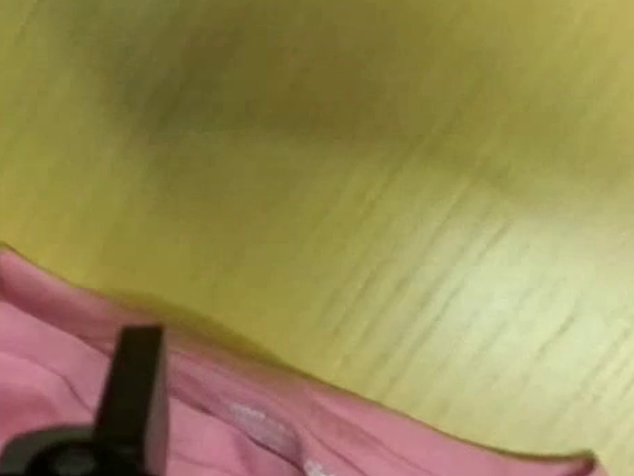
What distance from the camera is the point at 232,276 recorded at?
0.827ft

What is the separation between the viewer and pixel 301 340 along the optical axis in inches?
10.00

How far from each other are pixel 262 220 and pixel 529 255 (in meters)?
0.066

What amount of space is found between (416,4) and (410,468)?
0.112 m

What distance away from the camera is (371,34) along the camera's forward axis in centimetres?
24.2

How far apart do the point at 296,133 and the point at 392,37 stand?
1.27 inches

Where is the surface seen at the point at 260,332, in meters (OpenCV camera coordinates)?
(-0.014, 0.024, 0.254)

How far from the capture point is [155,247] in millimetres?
252

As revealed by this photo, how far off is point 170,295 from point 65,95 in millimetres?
56

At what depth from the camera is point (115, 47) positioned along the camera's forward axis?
9.62 inches

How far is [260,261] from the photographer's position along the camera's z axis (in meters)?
0.251

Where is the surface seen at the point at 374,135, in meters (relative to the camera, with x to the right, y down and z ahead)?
(0.014, -0.025, 0.246)

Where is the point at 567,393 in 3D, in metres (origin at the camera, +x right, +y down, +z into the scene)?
(0.062, 0.039, 0.254)

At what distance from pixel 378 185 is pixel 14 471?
148 mm

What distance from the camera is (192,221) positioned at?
250mm

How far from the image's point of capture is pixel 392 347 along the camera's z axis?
0.833ft

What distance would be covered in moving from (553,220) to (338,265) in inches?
2.10

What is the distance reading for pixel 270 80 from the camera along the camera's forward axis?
24.5cm
